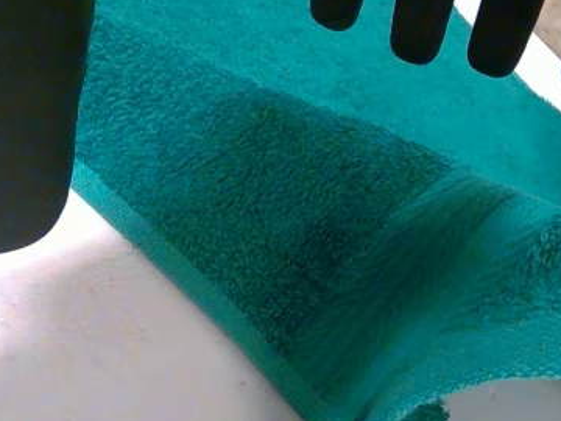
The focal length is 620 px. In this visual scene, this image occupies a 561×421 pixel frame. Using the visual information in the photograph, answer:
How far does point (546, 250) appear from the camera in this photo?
164mm

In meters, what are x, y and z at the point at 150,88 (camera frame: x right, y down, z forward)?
(-0.039, -0.037, 0.189)

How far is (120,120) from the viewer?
18.5cm

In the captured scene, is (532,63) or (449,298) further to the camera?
(532,63)

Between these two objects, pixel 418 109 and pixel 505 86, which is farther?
pixel 505 86

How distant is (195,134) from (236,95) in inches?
0.78

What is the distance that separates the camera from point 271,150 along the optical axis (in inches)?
7.84

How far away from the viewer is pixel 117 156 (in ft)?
0.596

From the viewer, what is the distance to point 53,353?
0.466 ft

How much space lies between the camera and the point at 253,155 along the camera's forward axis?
0.197 meters

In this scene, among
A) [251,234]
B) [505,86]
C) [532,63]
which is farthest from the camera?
[532,63]

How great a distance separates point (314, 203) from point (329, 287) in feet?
0.092

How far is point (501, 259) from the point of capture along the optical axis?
17.3 centimetres

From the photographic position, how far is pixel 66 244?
0.526 ft

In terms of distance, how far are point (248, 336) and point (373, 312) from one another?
0.133ft

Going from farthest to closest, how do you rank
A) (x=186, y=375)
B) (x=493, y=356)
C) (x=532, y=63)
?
(x=532, y=63) > (x=186, y=375) > (x=493, y=356)

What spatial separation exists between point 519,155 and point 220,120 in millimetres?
218

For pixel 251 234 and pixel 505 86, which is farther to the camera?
pixel 505 86

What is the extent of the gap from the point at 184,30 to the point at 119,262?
0.121 meters

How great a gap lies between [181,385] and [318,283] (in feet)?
0.182

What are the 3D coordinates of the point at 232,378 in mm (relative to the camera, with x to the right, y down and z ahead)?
(-12, 44, 162)

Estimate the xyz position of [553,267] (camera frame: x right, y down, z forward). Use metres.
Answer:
(0.074, 0.015, 0.161)

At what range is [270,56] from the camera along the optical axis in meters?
0.270
